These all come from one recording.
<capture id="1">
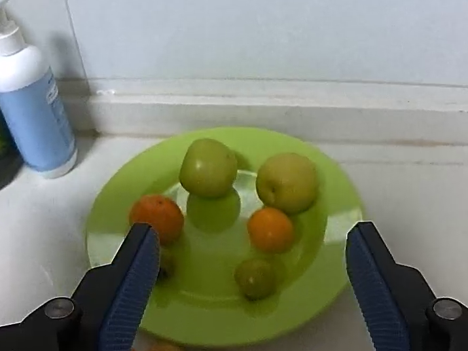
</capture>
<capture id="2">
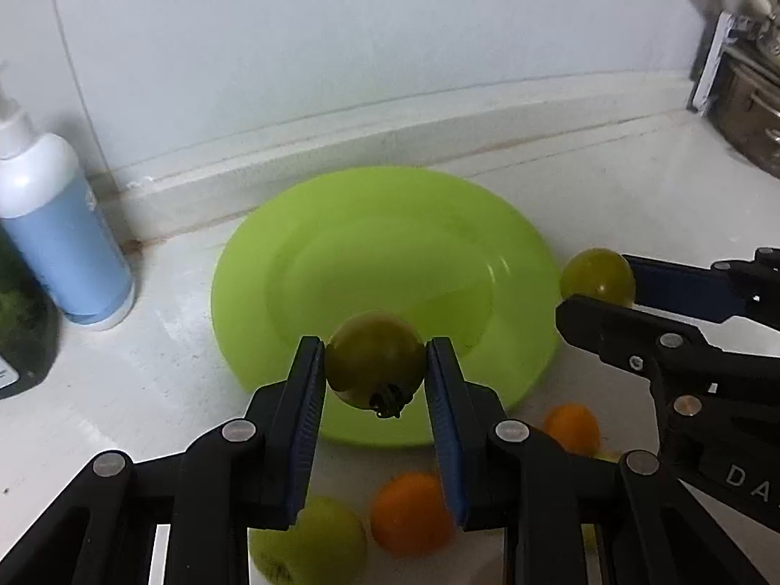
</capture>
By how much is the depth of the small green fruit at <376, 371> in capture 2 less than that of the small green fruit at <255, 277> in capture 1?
14.7 cm

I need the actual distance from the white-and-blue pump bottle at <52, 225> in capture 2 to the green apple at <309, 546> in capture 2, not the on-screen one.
20.0 cm

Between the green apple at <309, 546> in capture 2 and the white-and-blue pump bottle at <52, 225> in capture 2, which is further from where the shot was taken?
The white-and-blue pump bottle

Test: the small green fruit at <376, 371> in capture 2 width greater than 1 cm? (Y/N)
Y

